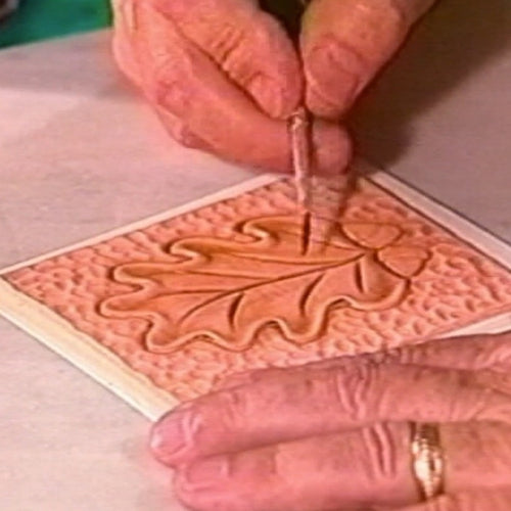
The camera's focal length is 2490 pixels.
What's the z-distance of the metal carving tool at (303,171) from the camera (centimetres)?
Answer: 80.9
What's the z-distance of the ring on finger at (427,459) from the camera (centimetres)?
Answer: 64.4
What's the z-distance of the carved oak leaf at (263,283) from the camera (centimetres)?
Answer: 76.1
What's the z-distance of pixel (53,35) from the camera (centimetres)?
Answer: 94.8
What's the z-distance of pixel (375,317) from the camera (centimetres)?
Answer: 74.3
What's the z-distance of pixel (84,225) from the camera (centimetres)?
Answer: 79.9
